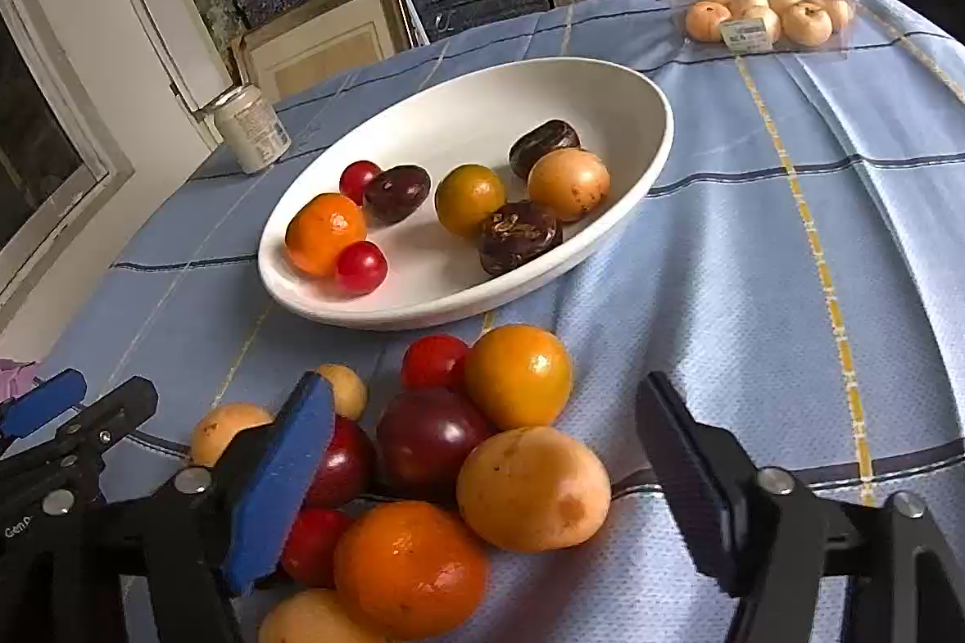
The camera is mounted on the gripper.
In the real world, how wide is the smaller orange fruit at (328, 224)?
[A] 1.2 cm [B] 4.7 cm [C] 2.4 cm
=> B
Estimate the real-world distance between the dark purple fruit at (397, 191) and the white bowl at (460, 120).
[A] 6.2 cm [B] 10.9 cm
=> B
